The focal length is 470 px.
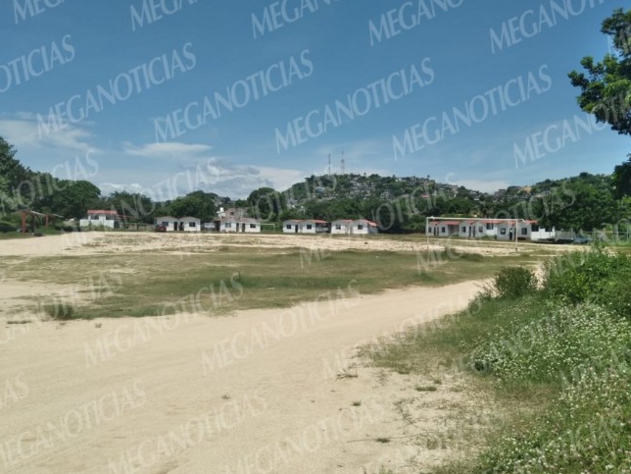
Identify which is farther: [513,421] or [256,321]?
[256,321]

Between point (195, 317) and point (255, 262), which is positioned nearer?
point (195, 317)

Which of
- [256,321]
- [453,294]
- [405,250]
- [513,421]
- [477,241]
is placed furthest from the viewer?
[477,241]

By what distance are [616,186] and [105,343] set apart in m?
20.8

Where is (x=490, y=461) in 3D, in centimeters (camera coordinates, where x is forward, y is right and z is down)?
(473, 177, 227)

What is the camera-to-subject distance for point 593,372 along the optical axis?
5.86m

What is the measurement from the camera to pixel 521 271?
49.1ft

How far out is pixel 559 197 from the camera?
64.8m

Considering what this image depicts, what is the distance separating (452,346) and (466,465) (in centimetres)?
499

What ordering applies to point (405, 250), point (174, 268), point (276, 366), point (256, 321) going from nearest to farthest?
1. point (276, 366)
2. point (256, 321)
3. point (174, 268)
4. point (405, 250)

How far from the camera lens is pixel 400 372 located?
8.34m

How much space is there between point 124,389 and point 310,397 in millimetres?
2943

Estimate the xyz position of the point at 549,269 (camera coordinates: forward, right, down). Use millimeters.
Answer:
(13949, 7095, 984)

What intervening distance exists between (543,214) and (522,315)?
64168mm

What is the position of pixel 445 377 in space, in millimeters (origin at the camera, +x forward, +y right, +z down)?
(7969, 2217, 2384)

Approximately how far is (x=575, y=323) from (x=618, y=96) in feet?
43.8

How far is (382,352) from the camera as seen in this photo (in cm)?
969

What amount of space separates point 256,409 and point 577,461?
13.5 ft

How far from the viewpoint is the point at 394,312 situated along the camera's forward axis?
14.4m

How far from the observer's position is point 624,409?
4.80 metres

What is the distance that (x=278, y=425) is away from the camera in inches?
246

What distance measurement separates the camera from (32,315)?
1309 centimetres

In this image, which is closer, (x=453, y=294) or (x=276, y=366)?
(x=276, y=366)
